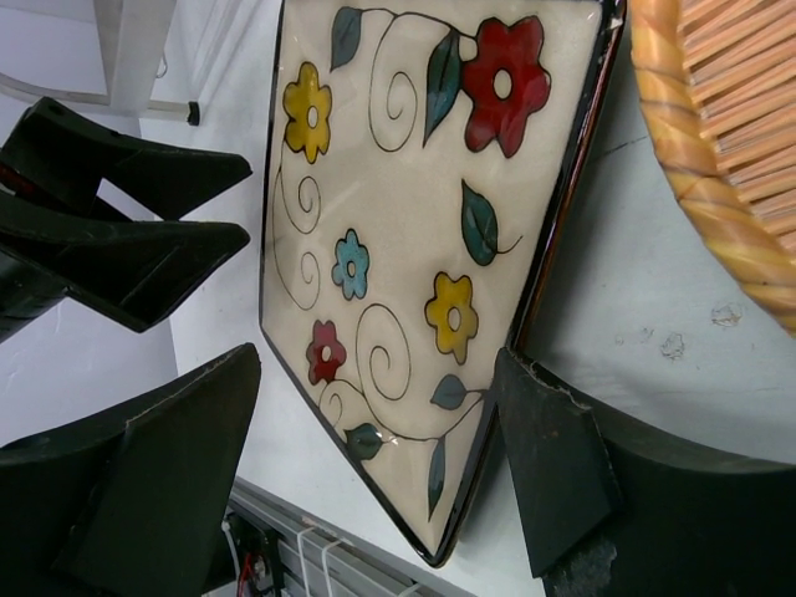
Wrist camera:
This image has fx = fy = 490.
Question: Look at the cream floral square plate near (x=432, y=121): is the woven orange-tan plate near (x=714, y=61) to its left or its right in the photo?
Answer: right

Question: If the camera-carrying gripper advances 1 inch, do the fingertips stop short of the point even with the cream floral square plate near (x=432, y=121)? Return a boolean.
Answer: true

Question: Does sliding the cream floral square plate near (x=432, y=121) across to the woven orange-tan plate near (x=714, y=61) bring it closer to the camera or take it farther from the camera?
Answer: closer

